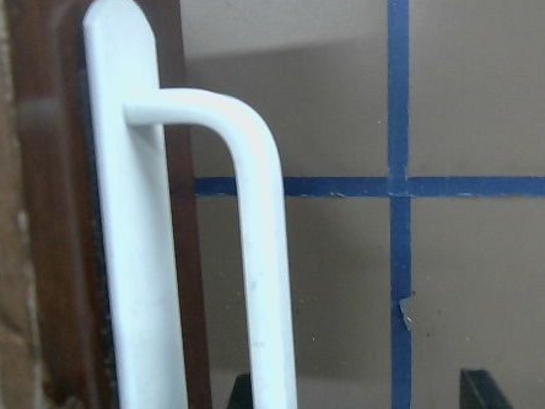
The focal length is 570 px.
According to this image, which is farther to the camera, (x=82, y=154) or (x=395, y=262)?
(x=395, y=262)

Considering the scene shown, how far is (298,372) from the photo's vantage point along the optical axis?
295 mm

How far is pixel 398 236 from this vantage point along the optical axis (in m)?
0.271

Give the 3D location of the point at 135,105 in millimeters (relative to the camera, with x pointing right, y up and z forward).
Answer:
(-30, 22, 127)

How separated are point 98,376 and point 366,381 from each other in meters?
0.186

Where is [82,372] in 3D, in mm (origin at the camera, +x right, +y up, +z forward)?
(-40, -35, 124)

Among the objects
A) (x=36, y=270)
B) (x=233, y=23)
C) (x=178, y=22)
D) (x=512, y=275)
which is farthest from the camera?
(x=233, y=23)

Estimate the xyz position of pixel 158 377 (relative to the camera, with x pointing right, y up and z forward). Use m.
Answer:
(-0.027, -0.041, 0.138)

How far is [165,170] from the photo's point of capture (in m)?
0.139

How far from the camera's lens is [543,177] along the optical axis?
0.816 feet

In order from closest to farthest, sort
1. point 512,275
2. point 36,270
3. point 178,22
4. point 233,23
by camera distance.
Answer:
point 36,270 < point 178,22 < point 512,275 < point 233,23

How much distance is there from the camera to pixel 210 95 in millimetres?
126

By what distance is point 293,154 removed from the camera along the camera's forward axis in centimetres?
28.2

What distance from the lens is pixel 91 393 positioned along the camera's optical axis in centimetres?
12.6

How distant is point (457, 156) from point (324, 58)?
3.11 inches

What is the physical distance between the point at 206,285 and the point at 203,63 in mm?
115

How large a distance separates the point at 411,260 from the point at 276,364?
0.158 metres

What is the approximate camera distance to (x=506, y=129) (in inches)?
9.87

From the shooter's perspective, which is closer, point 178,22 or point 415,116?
point 178,22

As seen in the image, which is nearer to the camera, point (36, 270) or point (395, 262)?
point (36, 270)

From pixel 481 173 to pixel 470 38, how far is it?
0.062 metres

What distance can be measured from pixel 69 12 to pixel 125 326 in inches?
2.66

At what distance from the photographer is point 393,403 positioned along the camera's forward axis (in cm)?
28.2
